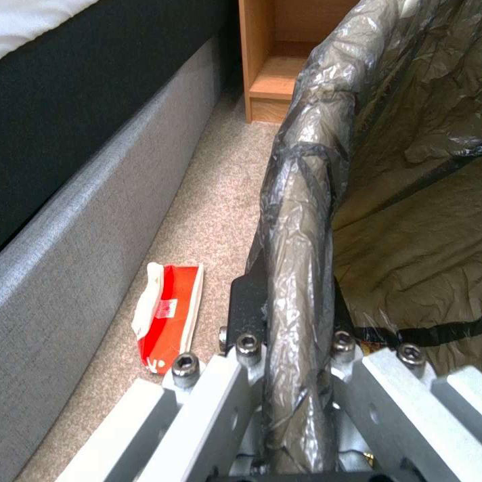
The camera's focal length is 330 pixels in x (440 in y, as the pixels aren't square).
Judging by the image, how wide do you think the red packet @ (164,321) is (inches)?
4.0 inches.
